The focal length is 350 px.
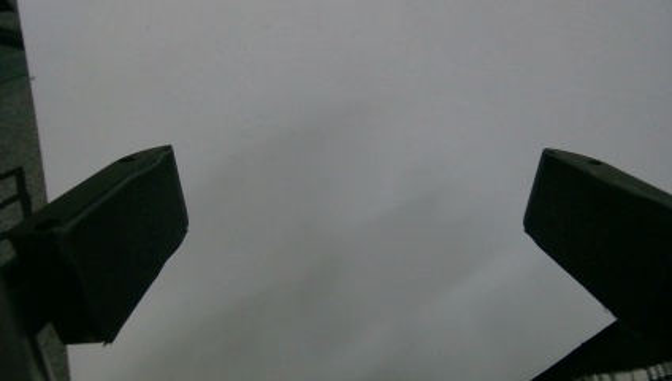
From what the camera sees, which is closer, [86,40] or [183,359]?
[183,359]

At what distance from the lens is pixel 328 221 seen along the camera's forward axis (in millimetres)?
159

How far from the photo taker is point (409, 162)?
17.4 cm

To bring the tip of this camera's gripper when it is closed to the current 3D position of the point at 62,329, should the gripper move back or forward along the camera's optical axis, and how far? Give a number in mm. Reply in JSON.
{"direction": "back", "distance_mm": 49}

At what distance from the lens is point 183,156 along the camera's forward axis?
177 millimetres

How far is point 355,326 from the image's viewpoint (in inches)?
5.52

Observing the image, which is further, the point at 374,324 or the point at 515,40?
the point at 515,40

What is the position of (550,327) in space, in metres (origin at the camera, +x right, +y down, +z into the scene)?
(0.087, 0.055, 0.138)

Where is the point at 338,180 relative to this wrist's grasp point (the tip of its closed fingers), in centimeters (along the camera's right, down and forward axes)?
(-0.4, -0.1, 6.1)

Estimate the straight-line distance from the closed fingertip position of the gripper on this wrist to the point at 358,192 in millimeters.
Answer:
59

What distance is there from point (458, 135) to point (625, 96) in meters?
0.104

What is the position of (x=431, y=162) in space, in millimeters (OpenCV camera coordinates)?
(48, -14, 174)

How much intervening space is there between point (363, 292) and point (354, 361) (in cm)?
2.6

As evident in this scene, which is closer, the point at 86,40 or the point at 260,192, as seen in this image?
the point at 260,192

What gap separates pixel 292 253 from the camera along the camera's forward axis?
153 mm

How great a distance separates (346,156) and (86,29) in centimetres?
19.1

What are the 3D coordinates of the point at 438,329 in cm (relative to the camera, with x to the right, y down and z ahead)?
(4.1, 5.5, 13.7)

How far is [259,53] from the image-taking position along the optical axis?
0.209 meters

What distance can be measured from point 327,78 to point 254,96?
0.043 metres

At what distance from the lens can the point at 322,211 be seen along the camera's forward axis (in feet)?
0.531

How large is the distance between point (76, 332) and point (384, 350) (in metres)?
0.105

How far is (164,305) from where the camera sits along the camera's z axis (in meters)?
0.144

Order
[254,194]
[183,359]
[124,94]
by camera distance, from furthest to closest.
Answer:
[124,94] → [254,194] → [183,359]

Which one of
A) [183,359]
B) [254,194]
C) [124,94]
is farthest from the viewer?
[124,94]

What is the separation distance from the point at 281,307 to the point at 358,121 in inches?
4.01

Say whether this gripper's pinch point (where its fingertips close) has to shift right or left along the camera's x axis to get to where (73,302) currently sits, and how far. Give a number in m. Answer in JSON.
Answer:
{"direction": "left", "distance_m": 0.049}

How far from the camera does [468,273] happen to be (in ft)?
0.485
